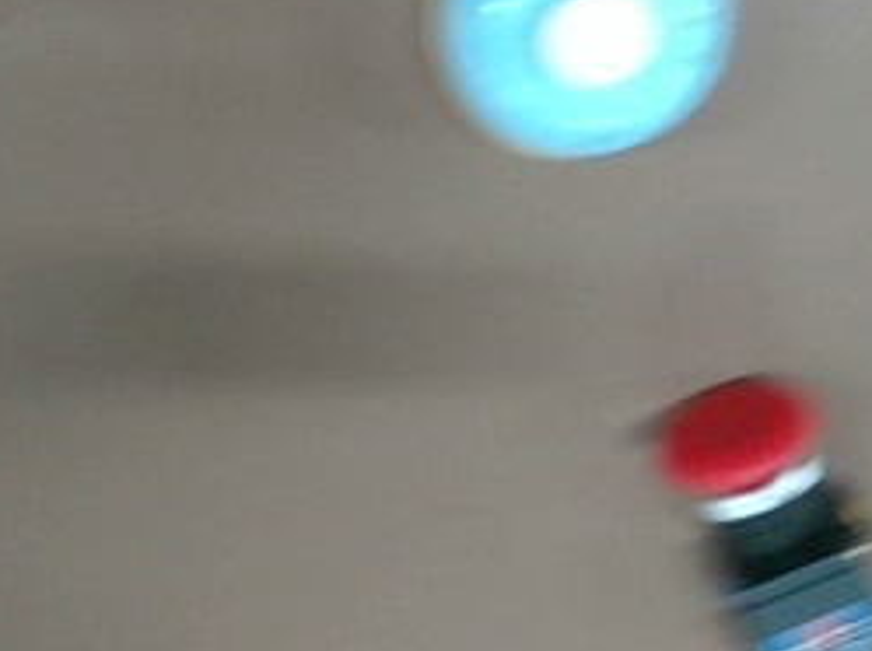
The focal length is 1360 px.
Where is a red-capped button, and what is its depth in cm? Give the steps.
Position in the image: (747, 432)
Edges: (655, 464), (818, 410)
Size in pixels = √((818 − 655)² + (464 − 410)²) = 172 px
True size ≈ 4.0 cm
Depth = focal length × true size ÷ size in pixels = 1360 × 4.0 ÷ 172 = 31.6 cm
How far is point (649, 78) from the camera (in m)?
0.287
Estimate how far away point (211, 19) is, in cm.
31.1
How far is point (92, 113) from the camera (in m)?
0.318
